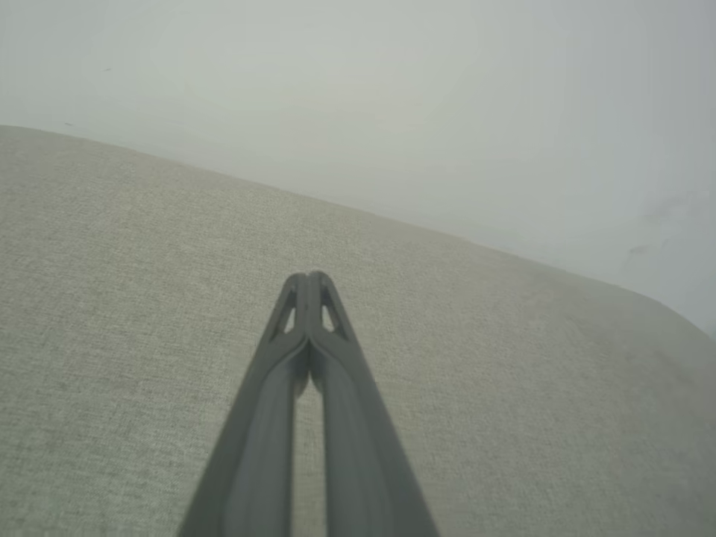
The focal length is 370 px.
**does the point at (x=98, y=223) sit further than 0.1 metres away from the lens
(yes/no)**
Yes

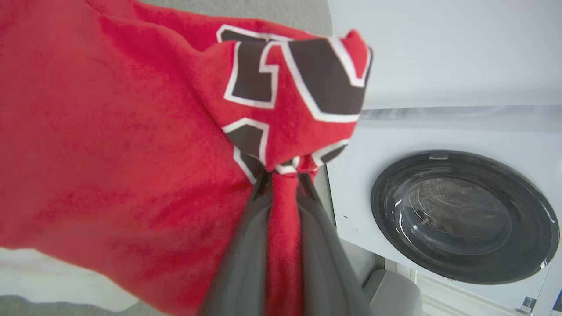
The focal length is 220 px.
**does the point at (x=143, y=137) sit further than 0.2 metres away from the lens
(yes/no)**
No

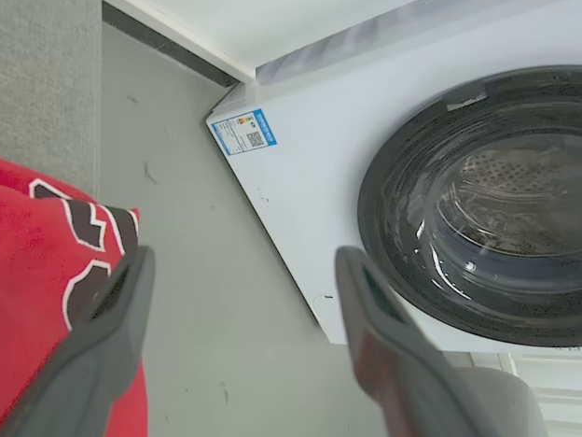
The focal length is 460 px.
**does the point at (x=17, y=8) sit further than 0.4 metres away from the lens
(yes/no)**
No

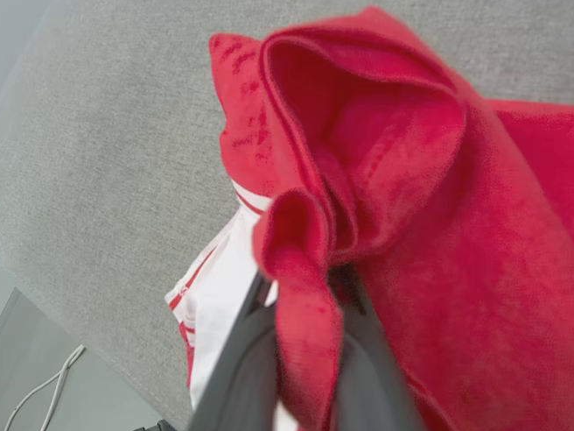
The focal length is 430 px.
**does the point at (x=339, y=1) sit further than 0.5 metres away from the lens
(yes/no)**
No

